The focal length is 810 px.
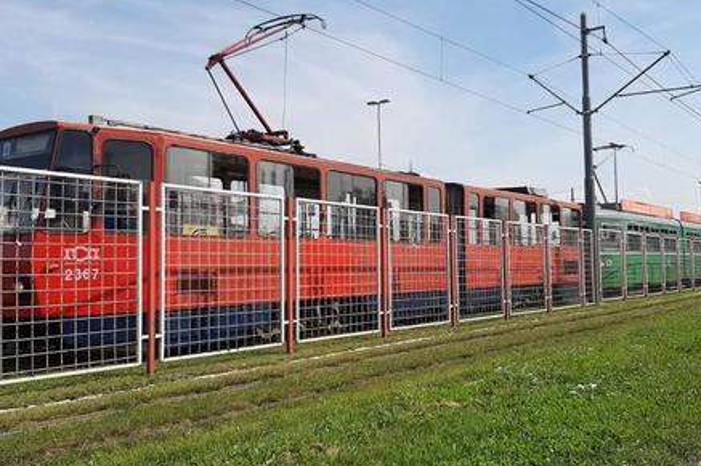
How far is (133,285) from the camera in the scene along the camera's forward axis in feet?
33.3

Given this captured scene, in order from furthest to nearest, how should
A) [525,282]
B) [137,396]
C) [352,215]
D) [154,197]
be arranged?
[525,282], [352,215], [154,197], [137,396]

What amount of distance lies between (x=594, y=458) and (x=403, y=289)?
1046 centimetres

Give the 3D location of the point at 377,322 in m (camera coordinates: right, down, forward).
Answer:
(0.52, 1.70, 15.24)

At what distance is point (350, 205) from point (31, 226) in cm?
603

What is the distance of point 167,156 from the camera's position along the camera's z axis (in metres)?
12.2

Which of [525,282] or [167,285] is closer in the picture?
[167,285]

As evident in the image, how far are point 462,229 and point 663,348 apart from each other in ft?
23.3

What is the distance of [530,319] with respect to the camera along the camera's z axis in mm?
19060

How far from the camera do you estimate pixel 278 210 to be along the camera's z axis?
12.6 meters

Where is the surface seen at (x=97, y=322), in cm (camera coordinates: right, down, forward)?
(-306, 109, 989)

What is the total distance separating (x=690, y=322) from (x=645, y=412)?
9.26 meters

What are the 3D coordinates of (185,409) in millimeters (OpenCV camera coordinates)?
(-1567, 1676, 7740)

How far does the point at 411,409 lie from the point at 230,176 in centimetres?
703

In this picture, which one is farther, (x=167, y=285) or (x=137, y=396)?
(x=167, y=285)

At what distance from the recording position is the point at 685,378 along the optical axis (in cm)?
885

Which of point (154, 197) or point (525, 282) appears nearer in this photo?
point (154, 197)

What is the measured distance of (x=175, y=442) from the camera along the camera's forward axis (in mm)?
6215

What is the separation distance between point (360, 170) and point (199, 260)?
5667 mm

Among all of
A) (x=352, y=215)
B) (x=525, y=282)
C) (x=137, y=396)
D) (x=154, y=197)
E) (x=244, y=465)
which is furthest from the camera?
(x=525, y=282)

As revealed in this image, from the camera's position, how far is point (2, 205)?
895cm

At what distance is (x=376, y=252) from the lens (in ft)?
49.3

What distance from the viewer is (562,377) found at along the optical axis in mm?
8753
